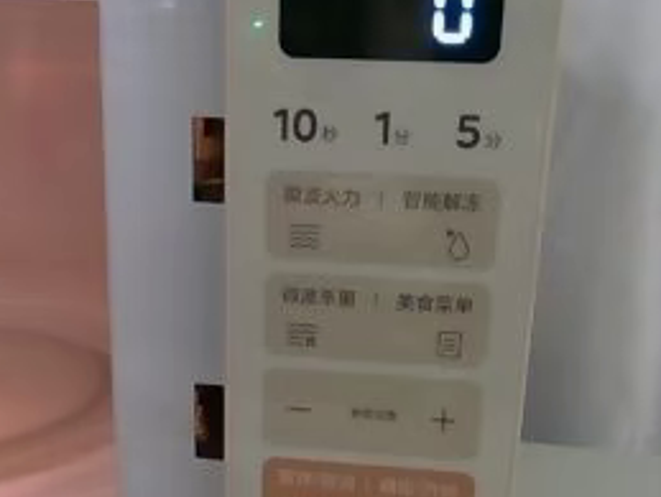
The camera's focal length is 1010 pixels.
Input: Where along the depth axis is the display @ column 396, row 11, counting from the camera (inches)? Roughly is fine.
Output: 10 in.
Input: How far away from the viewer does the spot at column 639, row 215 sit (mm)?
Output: 596 mm.
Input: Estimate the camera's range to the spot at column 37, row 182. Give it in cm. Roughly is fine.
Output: 58 cm.
